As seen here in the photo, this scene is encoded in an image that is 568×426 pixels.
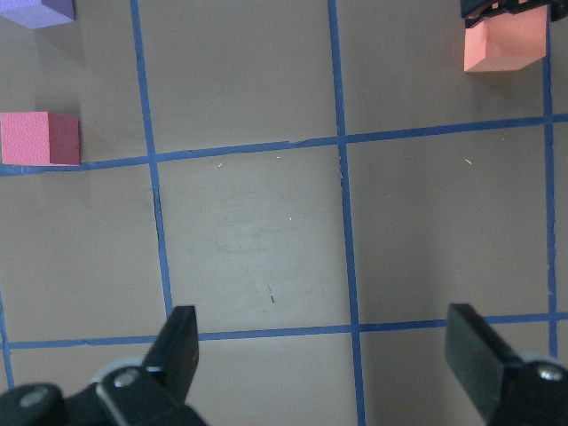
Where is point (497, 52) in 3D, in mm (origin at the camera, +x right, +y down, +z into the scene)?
(210, -162, 421)

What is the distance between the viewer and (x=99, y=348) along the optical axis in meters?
0.563

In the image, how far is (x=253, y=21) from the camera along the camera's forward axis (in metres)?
0.496

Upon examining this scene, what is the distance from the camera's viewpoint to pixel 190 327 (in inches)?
5.29

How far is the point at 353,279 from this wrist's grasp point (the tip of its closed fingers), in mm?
373

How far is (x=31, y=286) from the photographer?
56.1 cm

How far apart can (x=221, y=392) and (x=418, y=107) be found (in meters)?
0.445

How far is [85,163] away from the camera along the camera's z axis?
1.750 ft

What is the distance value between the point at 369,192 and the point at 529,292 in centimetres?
23.1

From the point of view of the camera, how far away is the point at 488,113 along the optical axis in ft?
1.596

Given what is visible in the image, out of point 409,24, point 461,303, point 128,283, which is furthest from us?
point 128,283

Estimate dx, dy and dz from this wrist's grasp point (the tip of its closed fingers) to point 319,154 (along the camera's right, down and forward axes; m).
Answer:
(0.024, -0.108, 0.349)

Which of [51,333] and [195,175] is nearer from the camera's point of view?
[195,175]

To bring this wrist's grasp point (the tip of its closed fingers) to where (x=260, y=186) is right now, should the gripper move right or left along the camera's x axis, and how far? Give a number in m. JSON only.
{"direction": "left", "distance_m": 0.050}

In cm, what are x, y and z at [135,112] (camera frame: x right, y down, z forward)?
(-19.6, -12.5, 52.1)

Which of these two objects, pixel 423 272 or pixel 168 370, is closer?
pixel 168 370

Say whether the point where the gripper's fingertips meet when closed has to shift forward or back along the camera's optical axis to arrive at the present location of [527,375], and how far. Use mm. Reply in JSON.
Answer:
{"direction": "back", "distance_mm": 61}

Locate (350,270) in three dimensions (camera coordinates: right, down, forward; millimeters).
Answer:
(74, 74, 522)

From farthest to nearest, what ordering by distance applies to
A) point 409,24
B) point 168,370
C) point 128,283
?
1. point 128,283
2. point 409,24
3. point 168,370

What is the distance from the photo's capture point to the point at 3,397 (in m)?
0.093

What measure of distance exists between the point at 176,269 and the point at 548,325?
0.472 meters

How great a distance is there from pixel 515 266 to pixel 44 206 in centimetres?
60.3

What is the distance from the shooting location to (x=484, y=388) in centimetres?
11.5

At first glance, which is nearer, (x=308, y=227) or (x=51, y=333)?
(x=308, y=227)

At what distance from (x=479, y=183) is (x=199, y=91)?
35.8 cm

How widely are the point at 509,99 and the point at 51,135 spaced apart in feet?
1.741

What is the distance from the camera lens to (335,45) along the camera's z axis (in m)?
0.492
